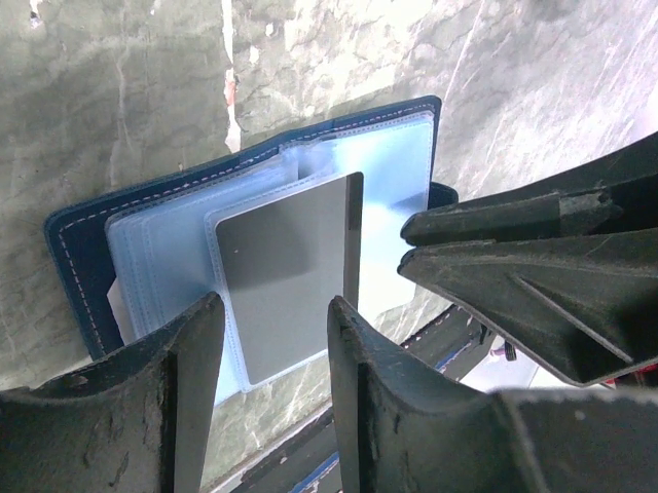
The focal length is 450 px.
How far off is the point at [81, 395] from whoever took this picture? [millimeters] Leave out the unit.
65
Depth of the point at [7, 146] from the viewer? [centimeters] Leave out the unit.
9.3
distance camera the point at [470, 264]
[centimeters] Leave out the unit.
15.2
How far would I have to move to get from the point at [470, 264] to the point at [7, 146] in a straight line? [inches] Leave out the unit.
5.3
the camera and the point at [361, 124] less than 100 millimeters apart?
no
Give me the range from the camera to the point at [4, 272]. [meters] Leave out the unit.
0.103
